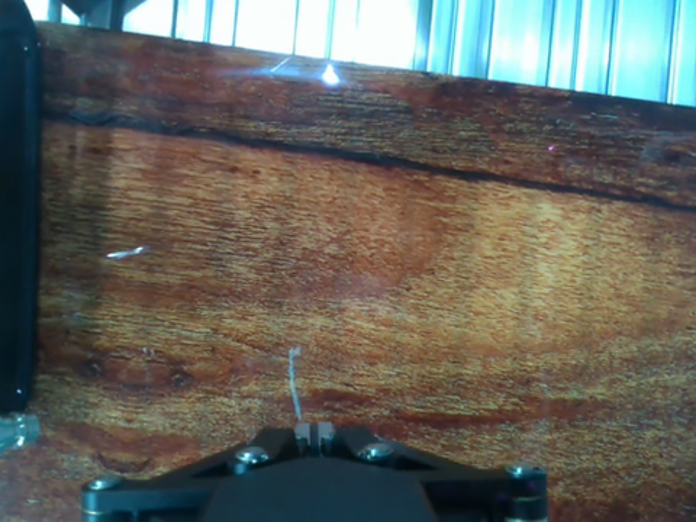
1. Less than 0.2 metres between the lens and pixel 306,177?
No
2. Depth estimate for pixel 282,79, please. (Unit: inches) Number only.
16.5
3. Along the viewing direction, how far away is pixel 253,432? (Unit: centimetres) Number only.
42.1
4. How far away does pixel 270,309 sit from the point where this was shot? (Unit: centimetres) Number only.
42.1
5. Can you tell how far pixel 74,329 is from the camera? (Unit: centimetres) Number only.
41.7
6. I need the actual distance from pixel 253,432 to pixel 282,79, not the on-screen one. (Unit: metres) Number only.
0.229
